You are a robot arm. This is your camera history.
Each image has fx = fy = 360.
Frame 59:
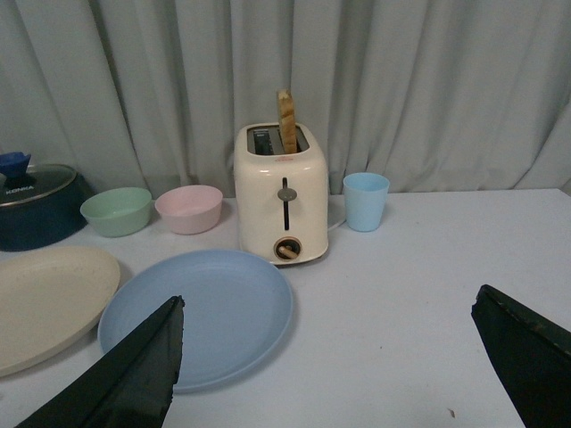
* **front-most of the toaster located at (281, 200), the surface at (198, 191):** The toaster located at (281, 200).
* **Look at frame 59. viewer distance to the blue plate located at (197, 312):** 0.454 metres.
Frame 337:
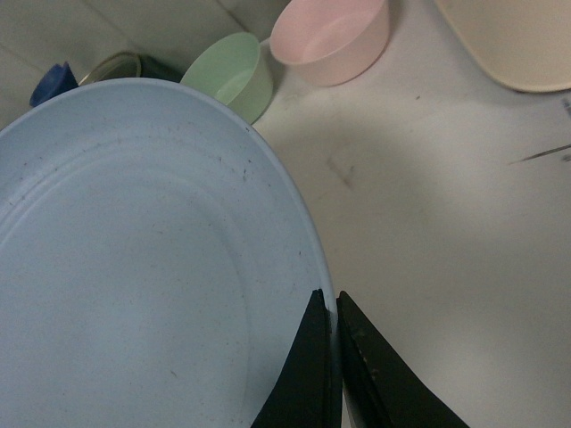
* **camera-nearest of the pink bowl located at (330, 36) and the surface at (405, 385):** The surface at (405, 385).
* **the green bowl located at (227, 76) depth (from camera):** 0.420 metres.
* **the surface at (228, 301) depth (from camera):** 0.131 metres.
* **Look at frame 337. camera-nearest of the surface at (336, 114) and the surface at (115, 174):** The surface at (115, 174).
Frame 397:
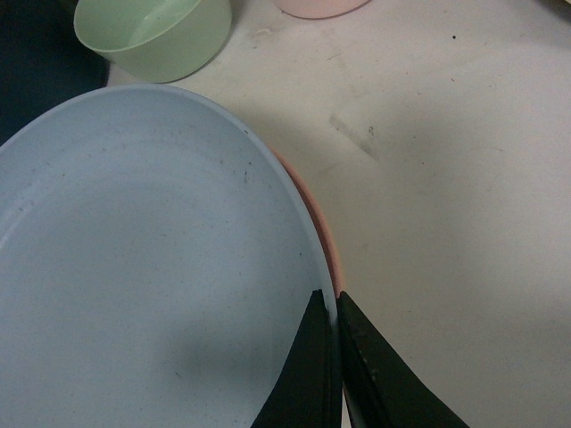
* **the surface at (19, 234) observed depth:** 0.174 metres.
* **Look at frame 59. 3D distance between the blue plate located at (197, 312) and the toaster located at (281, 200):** 0.180 metres.
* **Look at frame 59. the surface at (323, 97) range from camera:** 0.595 metres.
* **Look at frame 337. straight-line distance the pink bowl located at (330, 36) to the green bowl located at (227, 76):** 0.128 metres.
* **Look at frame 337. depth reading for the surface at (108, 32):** 0.404 metres.
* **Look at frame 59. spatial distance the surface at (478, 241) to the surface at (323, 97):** 0.352 metres.
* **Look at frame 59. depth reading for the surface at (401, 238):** 0.596 metres.
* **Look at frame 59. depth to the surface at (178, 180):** 0.704 metres.
